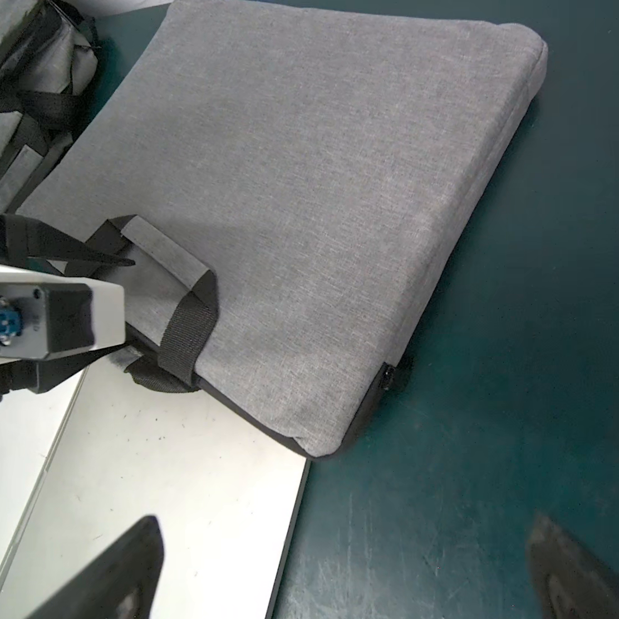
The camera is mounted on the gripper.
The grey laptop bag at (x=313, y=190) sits 22.0 cm from the gripper's fingertips.
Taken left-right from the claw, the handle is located 12.2 cm to the left.
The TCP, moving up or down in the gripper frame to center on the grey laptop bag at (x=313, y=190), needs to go 5.0 cm up.
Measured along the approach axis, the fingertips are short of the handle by 20.0 cm.
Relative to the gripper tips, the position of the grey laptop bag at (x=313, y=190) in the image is higher.
